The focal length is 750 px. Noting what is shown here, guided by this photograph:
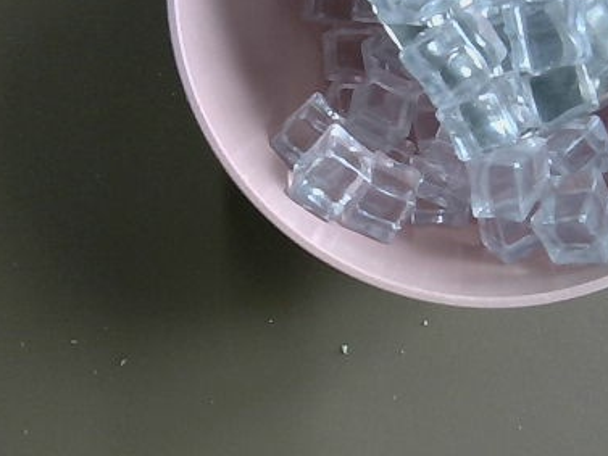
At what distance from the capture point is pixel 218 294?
33.4cm

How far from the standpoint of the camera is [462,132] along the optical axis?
0.236 m

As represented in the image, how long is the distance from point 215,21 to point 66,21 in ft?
0.362

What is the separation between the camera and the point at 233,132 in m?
0.249

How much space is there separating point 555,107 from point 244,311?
16.2cm

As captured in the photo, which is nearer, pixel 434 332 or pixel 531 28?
pixel 531 28

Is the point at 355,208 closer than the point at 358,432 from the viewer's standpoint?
Yes

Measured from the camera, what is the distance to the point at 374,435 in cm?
32.8

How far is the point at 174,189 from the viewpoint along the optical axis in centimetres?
33.4

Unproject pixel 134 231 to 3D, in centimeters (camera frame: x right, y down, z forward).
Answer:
(-7.4, 0.1, 33.7)

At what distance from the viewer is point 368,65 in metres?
0.284

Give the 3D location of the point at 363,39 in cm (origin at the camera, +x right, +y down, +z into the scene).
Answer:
(2.3, -7.4, 29.0)

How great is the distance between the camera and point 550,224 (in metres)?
0.235

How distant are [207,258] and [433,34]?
0.494 feet

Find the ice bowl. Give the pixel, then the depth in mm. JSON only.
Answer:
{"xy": [497, 62], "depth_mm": 230}

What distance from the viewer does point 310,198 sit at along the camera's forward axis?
0.258 m

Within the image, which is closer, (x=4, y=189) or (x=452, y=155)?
(x=452, y=155)

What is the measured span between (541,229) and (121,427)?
208mm
